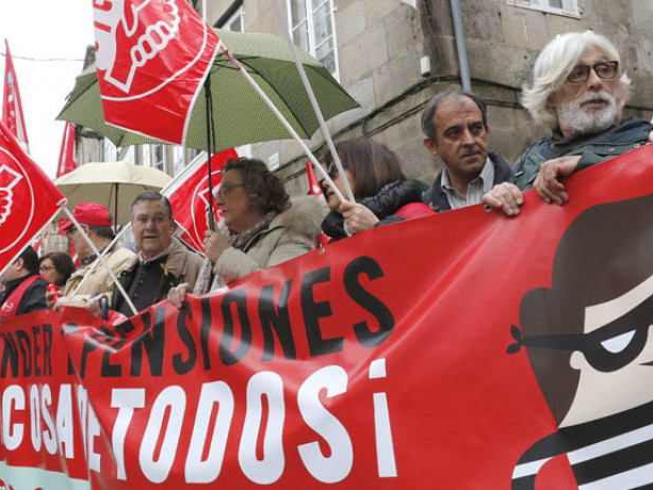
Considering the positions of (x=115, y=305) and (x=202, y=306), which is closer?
(x=202, y=306)

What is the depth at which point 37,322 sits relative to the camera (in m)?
3.43

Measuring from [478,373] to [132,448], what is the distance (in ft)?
5.06

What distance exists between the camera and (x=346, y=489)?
1936 millimetres

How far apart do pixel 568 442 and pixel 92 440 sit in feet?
6.90

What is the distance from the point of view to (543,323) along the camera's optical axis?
171cm

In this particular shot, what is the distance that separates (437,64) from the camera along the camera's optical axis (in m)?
7.18

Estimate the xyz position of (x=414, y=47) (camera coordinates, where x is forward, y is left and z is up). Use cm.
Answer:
(733, -98, 219)

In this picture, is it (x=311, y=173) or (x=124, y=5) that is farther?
(x=311, y=173)

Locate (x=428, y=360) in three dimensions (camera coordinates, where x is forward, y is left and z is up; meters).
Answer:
(1.87, -0.29, -0.33)

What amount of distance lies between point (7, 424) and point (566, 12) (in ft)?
25.3

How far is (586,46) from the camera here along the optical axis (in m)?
2.24

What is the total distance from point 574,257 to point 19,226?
9.00ft

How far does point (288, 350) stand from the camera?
2.29m

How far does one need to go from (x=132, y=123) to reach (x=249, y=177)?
2.61ft

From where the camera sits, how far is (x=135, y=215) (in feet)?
12.1

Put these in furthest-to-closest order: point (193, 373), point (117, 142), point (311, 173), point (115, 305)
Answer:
point (311, 173) → point (117, 142) → point (115, 305) → point (193, 373)

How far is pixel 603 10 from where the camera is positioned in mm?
8556

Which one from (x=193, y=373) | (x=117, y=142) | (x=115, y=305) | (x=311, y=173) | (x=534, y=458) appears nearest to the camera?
(x=534, y=458)

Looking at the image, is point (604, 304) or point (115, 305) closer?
point (604, 304)

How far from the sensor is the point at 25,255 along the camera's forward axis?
444cm

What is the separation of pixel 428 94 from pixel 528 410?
19.3ft

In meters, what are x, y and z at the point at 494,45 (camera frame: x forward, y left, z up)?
(7.56, -1.91, 2.27)
